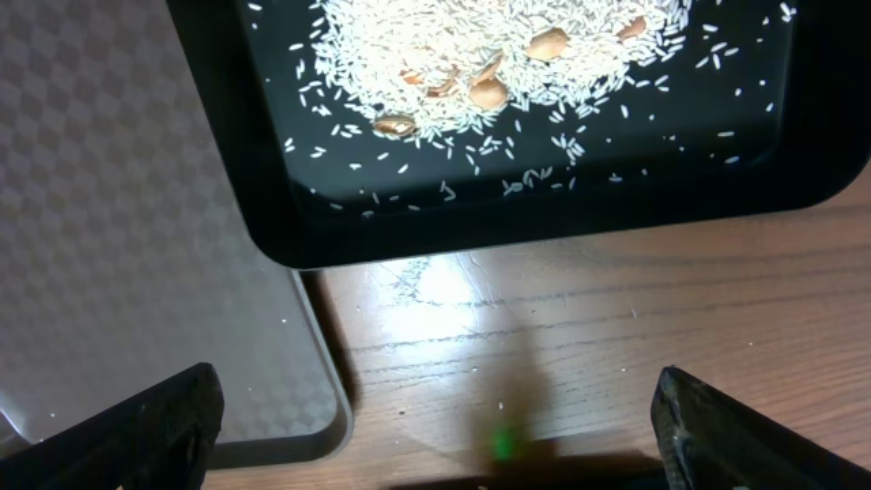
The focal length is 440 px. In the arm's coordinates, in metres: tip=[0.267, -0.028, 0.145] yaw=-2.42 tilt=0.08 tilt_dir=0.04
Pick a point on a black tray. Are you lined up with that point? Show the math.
Black tray: at (799, 143)
Where the gripper would land: (451, 202)
Gap right in the picture: about 0.161 m
Gap up in the picture: about 0.037 m
Picture right, in the arm's axes = (cos(yaw), sin(yaw)) = (cos(-2.42), sin(-2.42)) = (-0.751, -0.661)
Picture up, in the arm's axes = (-sin(yaw), cos(yaw)) = (0.661, -0.751)
Move = gap right * picture right + gap up * picture up = 0.161 * (-0.751, -0.661) + 0.037 * (0.661, -0.751) = (-0.096, -0.134) m
Goal = tip + move = (0.267, -0.028) + (-0.096, -0.134) = (0.171, -0.162) m
Distance to move = sqrt((-0.096)^2 + (-0.134)^2) = 0.165 m
Lined up (within 0.02 m)? 0.165 >= 0.02, so no
